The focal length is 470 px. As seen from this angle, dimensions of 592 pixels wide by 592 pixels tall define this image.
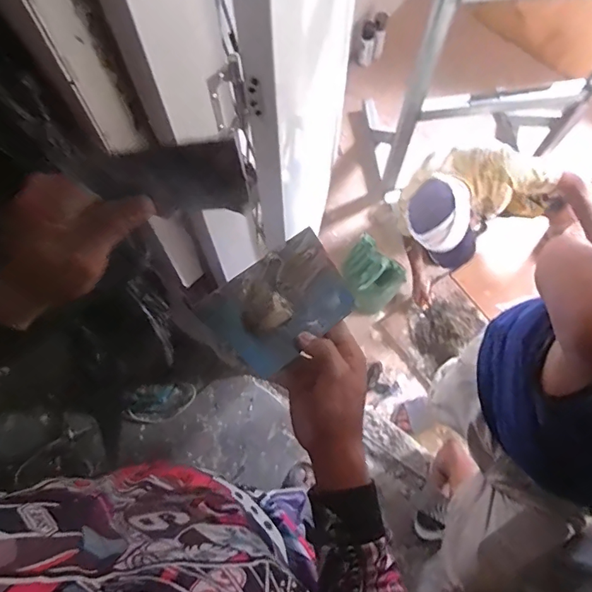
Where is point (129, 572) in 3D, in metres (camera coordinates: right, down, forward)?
(-0.101, 0.167, 0.283)

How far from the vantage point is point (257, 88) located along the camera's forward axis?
54.0 centimetres

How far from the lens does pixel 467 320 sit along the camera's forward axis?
1797mm

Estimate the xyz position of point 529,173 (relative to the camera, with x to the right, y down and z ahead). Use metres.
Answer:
(0.701, -0.366, 1.400)

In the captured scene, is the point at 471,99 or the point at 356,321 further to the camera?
the point at 356,321

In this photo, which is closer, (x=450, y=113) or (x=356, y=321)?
(x=450, y=113)

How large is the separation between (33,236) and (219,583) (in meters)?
0.254

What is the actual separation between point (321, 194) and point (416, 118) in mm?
425

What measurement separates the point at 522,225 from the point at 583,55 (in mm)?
1169

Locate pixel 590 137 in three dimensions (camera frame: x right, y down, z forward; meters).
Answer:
(1.356, -0.728, 2.152)

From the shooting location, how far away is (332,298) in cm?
47.2

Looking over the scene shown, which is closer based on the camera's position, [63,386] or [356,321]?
[63,386]

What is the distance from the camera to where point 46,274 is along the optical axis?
332 mm

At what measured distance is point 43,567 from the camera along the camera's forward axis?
0.258 meters

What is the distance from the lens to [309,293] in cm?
47.3

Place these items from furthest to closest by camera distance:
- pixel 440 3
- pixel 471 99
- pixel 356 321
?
pixel 356 321
pixel 471 99
pixel 440 3

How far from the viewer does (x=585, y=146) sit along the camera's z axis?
2.142 metres

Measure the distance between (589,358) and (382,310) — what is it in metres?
1.341

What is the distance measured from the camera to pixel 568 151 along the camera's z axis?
7.043 ft

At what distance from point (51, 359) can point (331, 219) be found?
1.210m

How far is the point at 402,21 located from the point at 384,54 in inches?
7.49

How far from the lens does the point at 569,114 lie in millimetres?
1713

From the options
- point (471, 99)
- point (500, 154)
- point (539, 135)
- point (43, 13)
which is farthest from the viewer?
point (539, 135)
